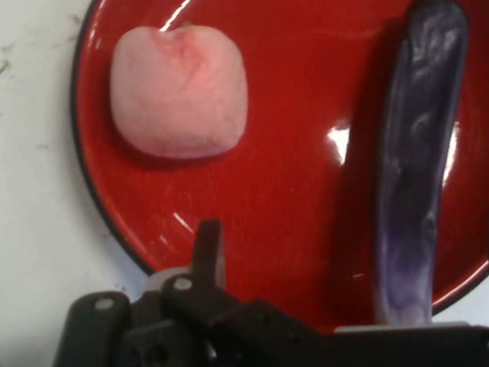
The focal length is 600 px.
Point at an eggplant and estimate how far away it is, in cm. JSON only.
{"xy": [416, 159], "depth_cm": 28.6}
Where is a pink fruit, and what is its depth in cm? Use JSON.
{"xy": [180, 92], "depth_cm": 26.5}
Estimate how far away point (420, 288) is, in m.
0.27
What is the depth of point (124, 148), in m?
0.31
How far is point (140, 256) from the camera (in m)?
0.28
